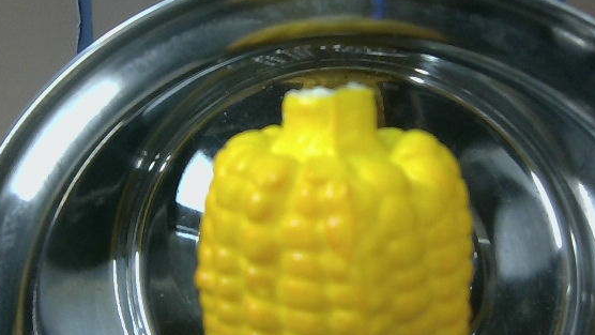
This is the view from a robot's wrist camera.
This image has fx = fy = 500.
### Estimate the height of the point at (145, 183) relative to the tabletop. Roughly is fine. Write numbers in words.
Six centimetres.

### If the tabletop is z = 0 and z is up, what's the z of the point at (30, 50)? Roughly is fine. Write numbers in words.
Zero centimetres.

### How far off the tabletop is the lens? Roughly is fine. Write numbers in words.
Twenty-six centimetres.

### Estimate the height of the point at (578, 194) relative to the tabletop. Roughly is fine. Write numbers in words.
Eight centimetres.

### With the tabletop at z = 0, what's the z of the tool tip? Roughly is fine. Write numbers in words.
Eleven centimetres.

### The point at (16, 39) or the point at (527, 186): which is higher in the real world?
The point at (527, 186).

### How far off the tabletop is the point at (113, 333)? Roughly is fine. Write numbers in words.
Eight centimetres.

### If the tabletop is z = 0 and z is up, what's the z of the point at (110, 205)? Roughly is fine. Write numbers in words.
Eight centimetres.

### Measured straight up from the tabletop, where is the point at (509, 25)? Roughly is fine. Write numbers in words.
Thirteen centimetres.

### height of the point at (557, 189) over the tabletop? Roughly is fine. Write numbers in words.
Seven centimetres.

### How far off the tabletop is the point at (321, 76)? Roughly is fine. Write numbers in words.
Six centimetres.

